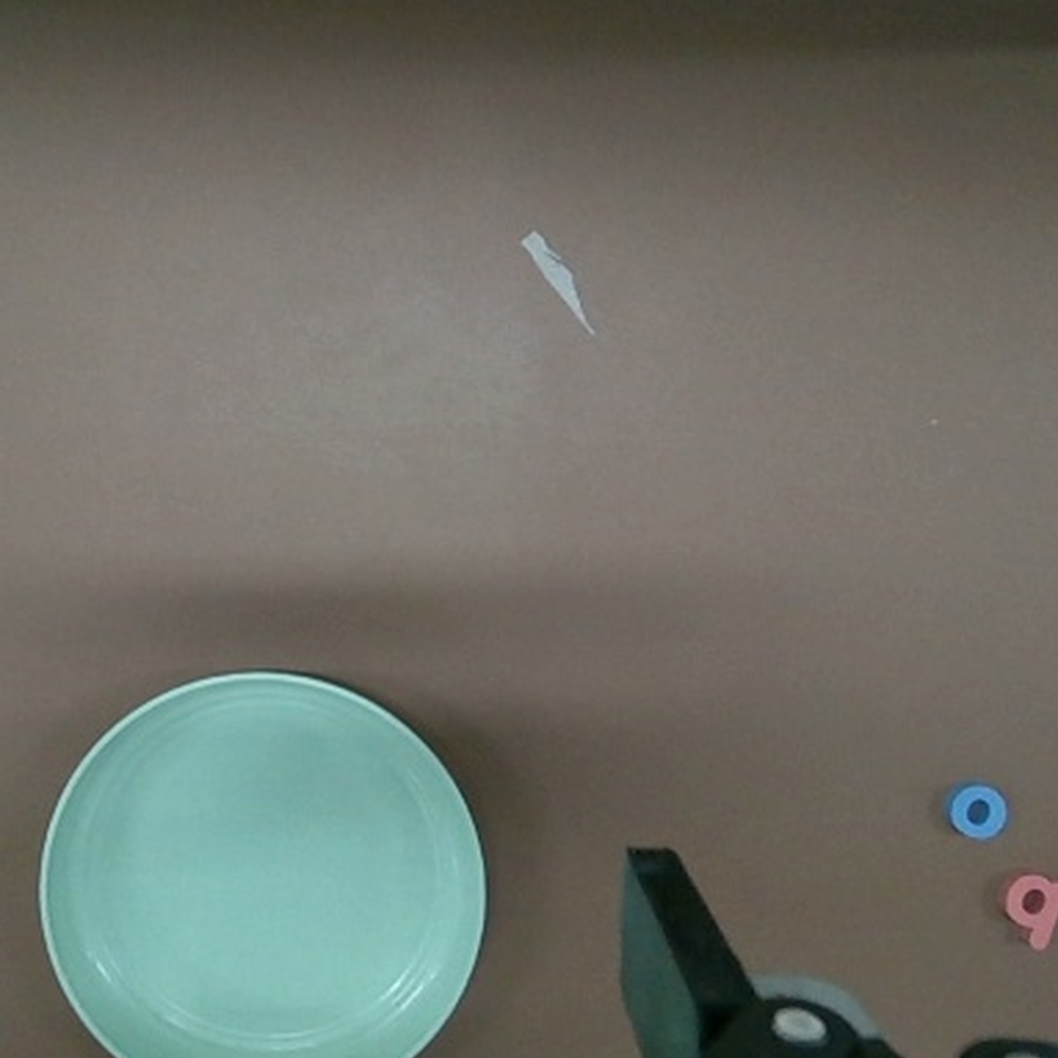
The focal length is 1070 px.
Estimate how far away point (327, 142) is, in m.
0.50
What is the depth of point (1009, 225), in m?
0.49
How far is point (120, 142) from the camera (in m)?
0.50
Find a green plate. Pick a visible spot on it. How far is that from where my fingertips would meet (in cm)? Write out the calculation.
Where the fingertips would meet: pixel (308, 872), depth ≈ 16.4 cm
Green plate: pixel (266, 863), depth ≈ 49.4 cm
Forward = object depth − fingertip depth = 49.4 − 16.4 = 33.0 cm
Right of the fingertips ≈ -4.0 cm
Down from the fingertips ≈ 12.1 cm
Straight-line distance = √(forward² + right² + down²) = √(33.0² + (-4.0)² + 12.1²) = 35.4 cm
